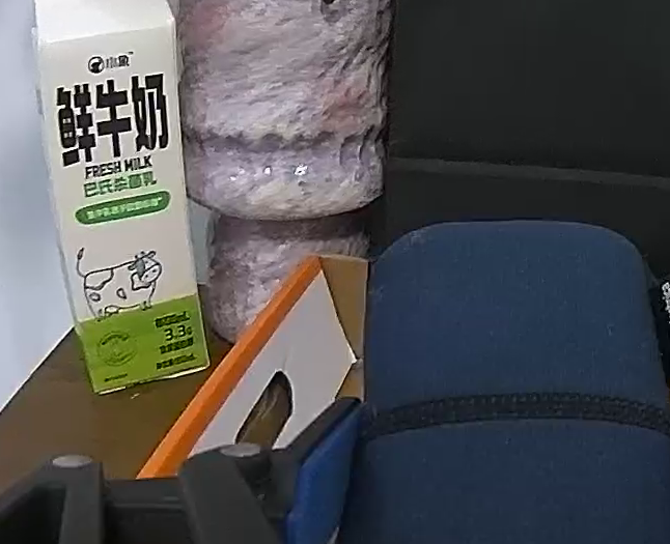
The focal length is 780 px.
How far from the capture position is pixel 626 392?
0.427ft

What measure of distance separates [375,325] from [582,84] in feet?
0.855

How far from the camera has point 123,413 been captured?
0.414m

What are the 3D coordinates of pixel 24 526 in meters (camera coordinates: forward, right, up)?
(0.090, -0.041, -0.032)

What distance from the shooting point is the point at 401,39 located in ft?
1.248

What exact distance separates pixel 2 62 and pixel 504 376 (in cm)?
53.8

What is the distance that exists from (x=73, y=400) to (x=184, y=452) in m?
0.176

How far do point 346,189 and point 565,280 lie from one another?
0.264 meters

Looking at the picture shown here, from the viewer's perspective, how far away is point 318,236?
0.433 m

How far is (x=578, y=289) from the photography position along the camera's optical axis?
15.1 cm

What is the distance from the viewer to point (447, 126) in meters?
0.393

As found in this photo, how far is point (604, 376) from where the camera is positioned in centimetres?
13.3

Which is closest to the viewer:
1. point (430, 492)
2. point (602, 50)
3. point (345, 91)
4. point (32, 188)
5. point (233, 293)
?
point (430, 492)

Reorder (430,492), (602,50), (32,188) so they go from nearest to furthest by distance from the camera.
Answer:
(430,492) < (602,50) < (32,188)

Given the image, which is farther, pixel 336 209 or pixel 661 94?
pixel 336 209

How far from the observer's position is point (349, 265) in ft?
1.382

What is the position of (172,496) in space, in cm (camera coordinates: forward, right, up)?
(10.3, -2.3, -3.1)

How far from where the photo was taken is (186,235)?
417 mm

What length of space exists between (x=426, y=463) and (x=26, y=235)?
1.820 ft

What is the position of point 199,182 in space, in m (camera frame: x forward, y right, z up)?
(0.416, -0.074, 0.047)

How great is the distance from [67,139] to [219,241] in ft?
0.390

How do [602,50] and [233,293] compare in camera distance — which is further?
[233,293]
